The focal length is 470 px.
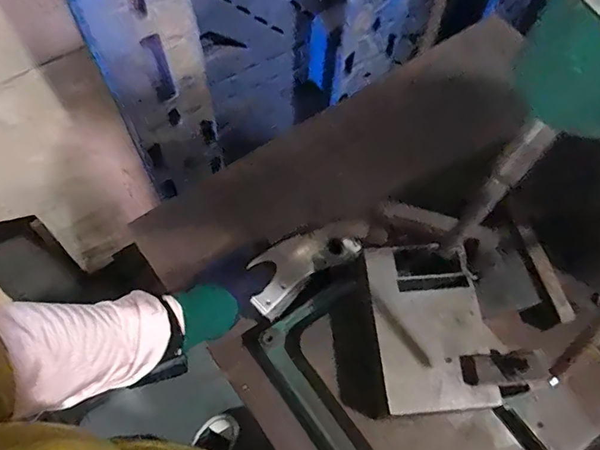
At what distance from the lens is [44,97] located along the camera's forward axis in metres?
0.86

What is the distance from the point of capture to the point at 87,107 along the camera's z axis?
3.070 feet

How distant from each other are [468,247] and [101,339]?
394 mm

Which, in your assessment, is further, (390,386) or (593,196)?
(593,196)

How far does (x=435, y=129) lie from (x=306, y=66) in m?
0.42

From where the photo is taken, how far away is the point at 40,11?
731 millimetres

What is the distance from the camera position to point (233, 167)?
75.1 cm

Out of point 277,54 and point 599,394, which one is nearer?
point 599,394

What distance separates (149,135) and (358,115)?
1.196 feet

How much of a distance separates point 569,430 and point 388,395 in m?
0.24

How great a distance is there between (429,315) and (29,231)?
1.10 metres

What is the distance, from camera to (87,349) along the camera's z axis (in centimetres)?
40.8

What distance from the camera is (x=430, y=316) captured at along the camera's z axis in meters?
0.51

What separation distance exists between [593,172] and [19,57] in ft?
2.74

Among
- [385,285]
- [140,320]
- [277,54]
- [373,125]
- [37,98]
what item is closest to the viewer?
[140,320]

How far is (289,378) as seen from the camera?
1.842 ft

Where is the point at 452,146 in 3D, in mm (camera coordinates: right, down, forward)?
(248, -126, 780)

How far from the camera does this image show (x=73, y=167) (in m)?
1.01

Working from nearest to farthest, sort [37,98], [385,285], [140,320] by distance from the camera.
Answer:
[140,320], [385,285], [37,98]

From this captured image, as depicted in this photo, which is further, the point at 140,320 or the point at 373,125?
the point at 373,125

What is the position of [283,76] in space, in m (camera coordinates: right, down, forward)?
(-0.035, -0.329, 1.085)

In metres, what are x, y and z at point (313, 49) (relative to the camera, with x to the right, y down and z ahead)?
(0.030, -0.377, 1.058)

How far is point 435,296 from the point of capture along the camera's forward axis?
0.52 m
